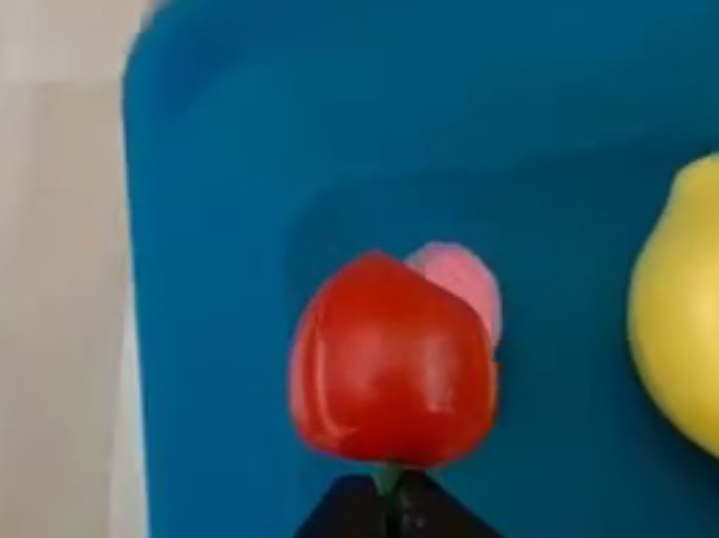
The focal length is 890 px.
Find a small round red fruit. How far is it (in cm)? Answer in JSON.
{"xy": [391, 366], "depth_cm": 9.6}
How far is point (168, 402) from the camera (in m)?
0.130
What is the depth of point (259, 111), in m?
0.161
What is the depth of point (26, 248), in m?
0.210
